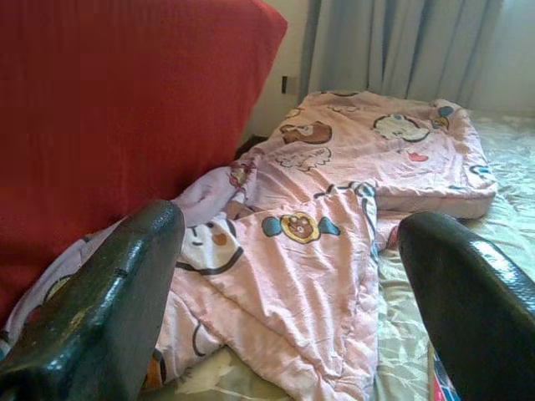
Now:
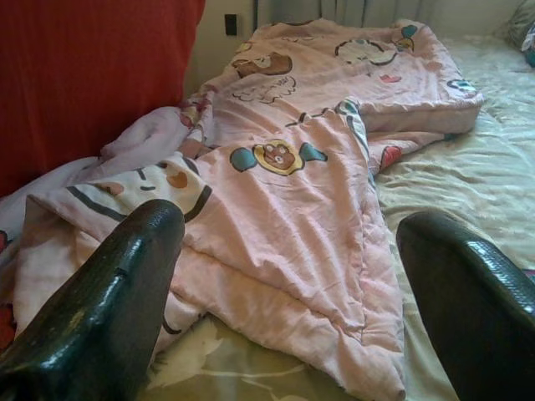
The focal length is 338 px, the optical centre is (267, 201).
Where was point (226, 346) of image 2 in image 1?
[236, 372]
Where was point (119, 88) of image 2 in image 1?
[187, 157]
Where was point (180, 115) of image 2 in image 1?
[230, 175]
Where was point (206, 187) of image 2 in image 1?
[240, 248]
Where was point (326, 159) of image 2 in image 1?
[339, 234]
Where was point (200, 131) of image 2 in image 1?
[243, 194]
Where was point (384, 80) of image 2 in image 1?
[412, 158]
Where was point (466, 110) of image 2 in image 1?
[476, 200]
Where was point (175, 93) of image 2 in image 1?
[228, 156]
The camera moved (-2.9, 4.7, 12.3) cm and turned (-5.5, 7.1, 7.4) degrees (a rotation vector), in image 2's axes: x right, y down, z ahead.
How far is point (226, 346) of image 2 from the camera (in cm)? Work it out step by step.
Same point in image 1: (236, 372)
Lens distortion: small
With the camera's turn undone = (236, 372) rotated by (5.5, -7.1, -7.4) degrees = (215, 340)
Disparity in x = 215 - 226 = -11 px
Pixels from centre = 215 - 267 = -52 px
Depth = (focal length · move right - pixels from centre · move ahead) / disparity = (338 · (-2.9) - (-52) · 12.3) / (-11) = (-980.2 - (-639.6)) / (-11) = -340.6 / (-11) = 31.0 cm
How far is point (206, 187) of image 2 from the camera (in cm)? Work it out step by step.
Same point in image 1: (240, 248)
Lens distortion: small
With the camera's turn undone = (240, 248) rotated by (5.5, -7.1, -7.4) degrees = (202, 222)
Disparity in y = 222 - 187 = 35 px
Pixels from centre = 222 - 201 = 21 px
Depth = (focal length · move down - pixels from centre · move ahead) / disparity = (338 · 4.7 - 21 · 12.3) / 35 = (1588.6 - 258.3) / 35 = 1330.3 / 35 = 38.0 cm
